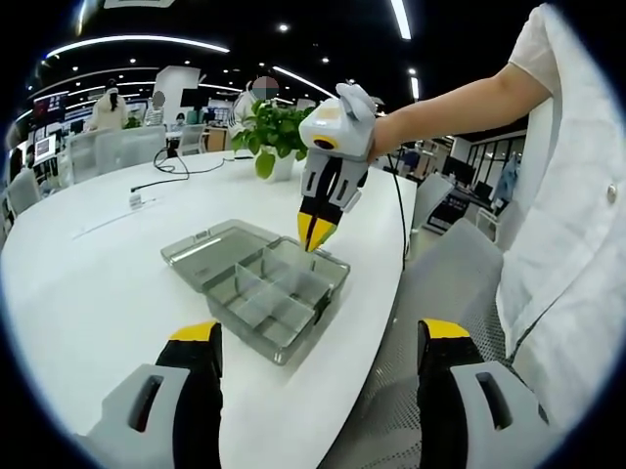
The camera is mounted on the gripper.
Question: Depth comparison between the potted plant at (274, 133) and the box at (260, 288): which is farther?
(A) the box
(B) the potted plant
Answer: (B)

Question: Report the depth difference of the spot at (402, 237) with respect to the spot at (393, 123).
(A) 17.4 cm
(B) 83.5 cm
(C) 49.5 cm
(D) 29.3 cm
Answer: (D)

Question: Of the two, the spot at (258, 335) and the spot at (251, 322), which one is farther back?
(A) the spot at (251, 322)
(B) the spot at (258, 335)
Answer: (A)

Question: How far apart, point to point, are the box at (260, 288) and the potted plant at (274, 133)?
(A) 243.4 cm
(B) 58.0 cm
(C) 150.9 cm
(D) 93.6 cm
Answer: (B)

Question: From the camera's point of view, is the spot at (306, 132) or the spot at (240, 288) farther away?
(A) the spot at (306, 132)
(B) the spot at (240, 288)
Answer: (B)

